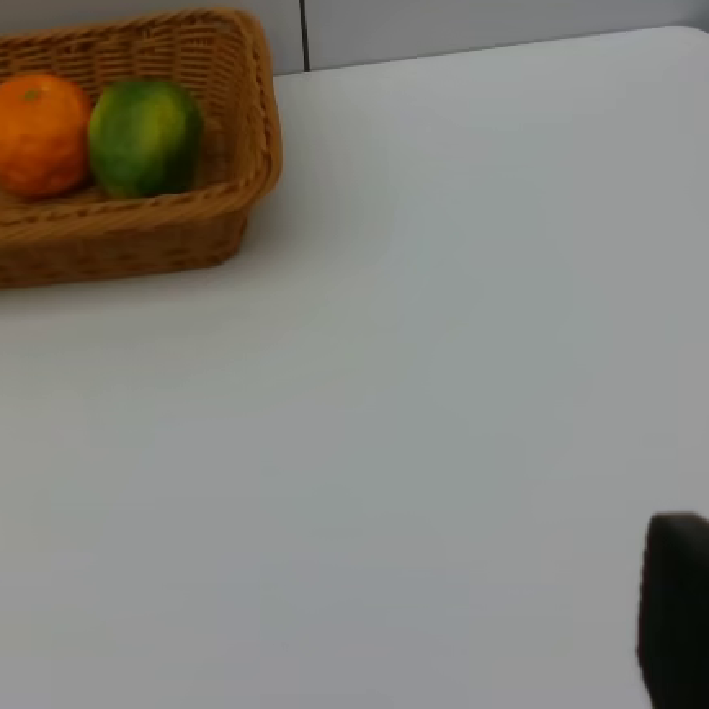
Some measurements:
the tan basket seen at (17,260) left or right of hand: left
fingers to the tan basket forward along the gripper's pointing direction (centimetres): 40.9
